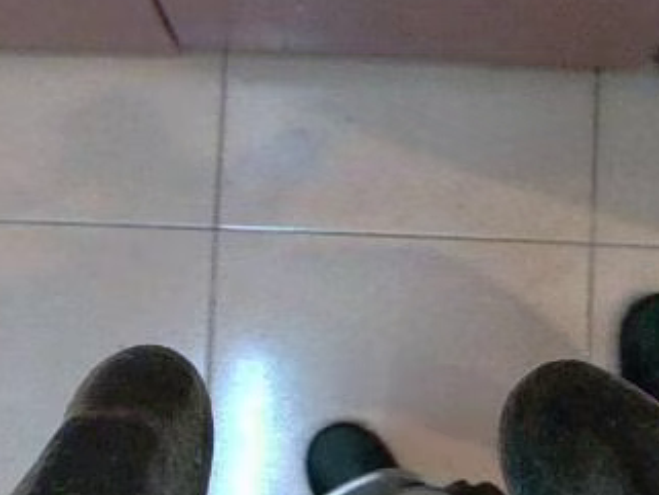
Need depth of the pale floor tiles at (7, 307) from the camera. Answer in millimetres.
656 mm
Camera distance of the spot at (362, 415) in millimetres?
639 mm
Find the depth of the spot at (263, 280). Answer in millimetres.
656 mm
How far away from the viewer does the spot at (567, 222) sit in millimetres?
649 mm
